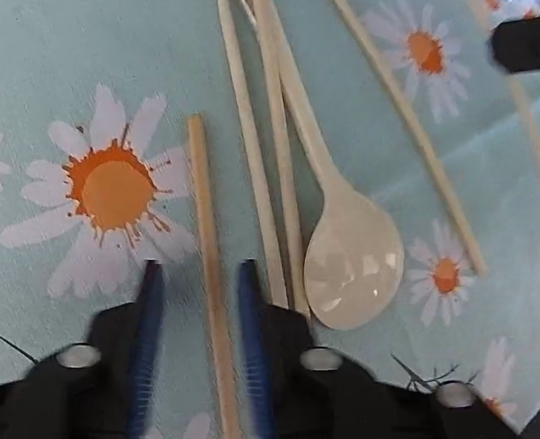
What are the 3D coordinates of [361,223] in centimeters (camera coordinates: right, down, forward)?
(3.1, 0.2, 14.8)

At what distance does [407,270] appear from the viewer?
0.546ft

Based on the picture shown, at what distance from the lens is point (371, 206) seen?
0.496ft

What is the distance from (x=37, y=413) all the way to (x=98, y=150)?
9.1 centimetres

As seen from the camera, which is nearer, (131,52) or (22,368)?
(22,368)

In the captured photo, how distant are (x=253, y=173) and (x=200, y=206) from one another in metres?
0.021

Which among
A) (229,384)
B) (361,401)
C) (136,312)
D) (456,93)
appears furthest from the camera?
(456,93)

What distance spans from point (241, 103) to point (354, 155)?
4.7 cm

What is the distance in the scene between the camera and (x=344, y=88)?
169 millimetres

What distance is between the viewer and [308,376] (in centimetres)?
7.6

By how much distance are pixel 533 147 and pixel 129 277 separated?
0.213 metres

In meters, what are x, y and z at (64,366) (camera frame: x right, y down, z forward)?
(-0.036, 0.028, 0.072)

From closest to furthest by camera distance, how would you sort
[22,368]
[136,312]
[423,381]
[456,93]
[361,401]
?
1. [361,401]
2. [136,312]
3. [22,368]
4. [423,381]
5. [456,93]

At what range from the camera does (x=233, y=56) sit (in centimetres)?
15.1

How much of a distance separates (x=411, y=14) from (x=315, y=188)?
11.1 cm

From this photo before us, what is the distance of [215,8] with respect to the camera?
0.154m

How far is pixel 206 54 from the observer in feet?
0.492

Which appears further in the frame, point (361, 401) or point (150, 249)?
point (150, 249)

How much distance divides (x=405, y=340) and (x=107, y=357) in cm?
11.8

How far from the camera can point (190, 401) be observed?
0.129m

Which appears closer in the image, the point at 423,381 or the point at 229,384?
the point at 229,384

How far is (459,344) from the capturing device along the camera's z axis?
0.172 m

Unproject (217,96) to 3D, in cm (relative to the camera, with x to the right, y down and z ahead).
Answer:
(-1.8, -4.2, 14.9)
